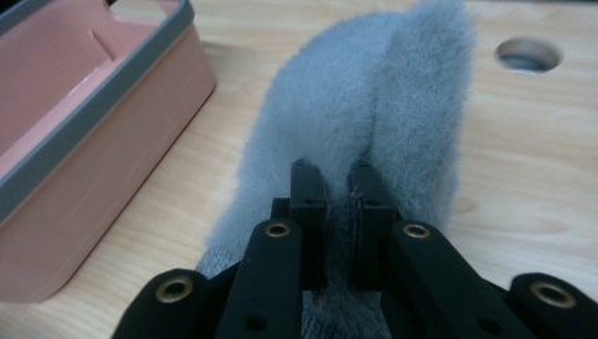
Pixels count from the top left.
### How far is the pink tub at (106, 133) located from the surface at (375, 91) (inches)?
Just about 7.4 inches.

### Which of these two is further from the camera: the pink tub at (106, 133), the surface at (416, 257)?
The pink tub at (106, 133) sits farther back.

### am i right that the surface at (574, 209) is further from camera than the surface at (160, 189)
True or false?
False

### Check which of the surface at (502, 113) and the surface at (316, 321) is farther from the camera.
My answer is the surface at (502, 113).

